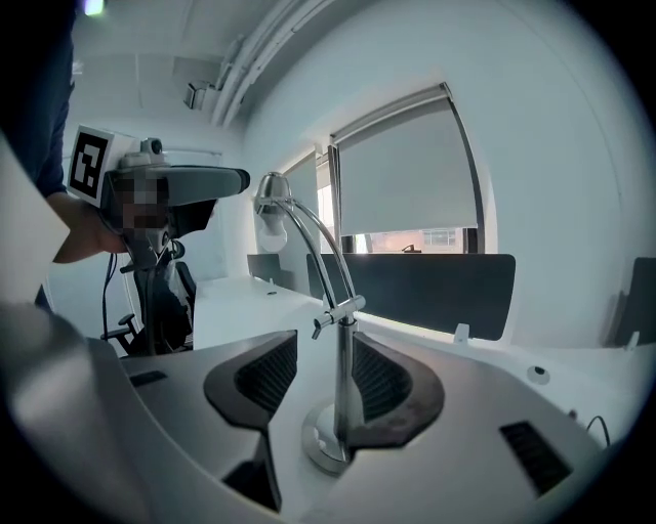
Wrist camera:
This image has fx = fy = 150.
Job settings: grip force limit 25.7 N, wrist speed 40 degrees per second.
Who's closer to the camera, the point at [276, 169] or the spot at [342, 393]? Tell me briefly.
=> The spot at [342, 393] is nearer the lens.
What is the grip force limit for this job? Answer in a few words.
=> 25.7 N
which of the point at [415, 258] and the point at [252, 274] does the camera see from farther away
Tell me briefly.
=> The point at [252, 274], I'd say.
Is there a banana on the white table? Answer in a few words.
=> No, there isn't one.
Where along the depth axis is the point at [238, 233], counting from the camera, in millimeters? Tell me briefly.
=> Roughly 1794 mm.
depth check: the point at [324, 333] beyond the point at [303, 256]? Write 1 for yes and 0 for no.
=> 0
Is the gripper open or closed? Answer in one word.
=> Open
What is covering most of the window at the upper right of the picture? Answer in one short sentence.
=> It is a grey roller blind.
